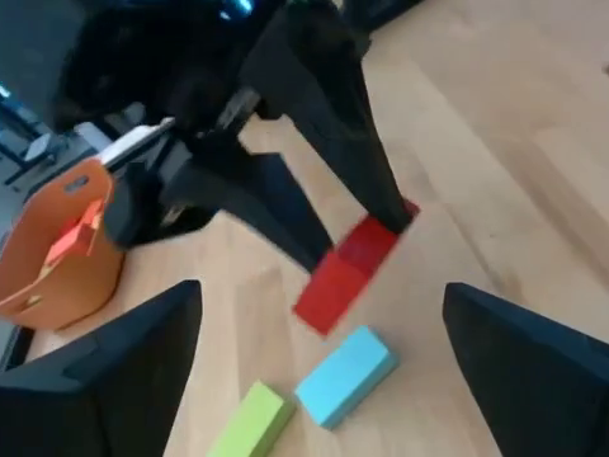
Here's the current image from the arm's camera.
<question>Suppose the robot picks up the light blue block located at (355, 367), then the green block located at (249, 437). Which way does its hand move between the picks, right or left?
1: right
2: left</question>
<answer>2: left</answer>
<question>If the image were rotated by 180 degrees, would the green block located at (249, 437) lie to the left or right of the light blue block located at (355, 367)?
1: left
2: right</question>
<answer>2: right</answer>
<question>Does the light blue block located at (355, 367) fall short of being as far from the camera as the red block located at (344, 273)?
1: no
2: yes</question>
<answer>1: no</answer>
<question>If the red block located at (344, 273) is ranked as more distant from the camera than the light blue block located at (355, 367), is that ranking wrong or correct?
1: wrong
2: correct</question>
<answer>1: wrong</answer>
